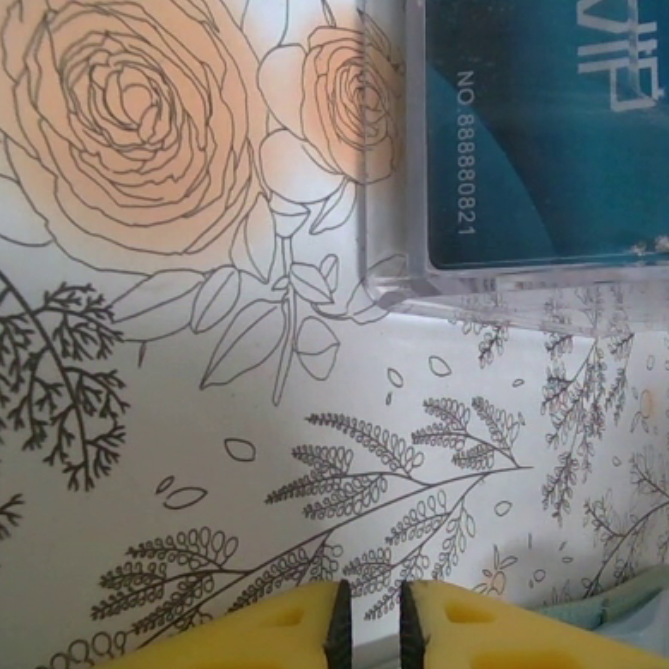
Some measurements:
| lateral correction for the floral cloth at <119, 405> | left |
